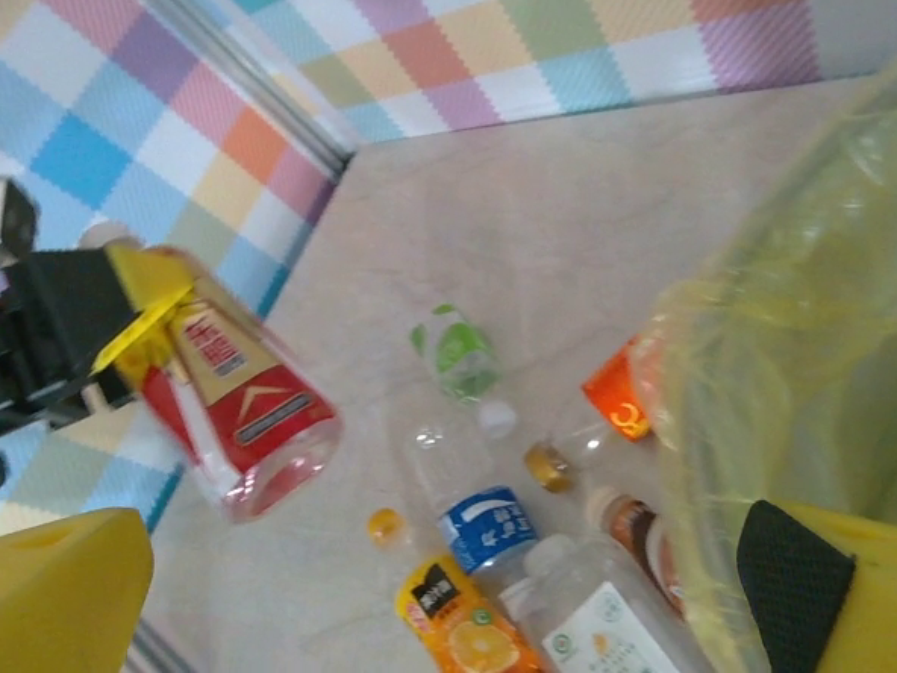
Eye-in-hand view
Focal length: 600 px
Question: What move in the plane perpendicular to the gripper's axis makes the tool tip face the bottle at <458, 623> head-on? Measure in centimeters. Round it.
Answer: right by 1; down by 31

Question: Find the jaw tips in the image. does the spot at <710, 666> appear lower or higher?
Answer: lower

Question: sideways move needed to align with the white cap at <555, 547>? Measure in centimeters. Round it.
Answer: right by 8

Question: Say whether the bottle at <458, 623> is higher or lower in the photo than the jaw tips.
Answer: lower

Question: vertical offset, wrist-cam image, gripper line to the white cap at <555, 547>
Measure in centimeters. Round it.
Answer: down by 27

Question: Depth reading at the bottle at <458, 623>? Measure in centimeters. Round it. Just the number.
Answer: 42

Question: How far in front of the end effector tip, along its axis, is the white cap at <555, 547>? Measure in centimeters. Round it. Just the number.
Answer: 24

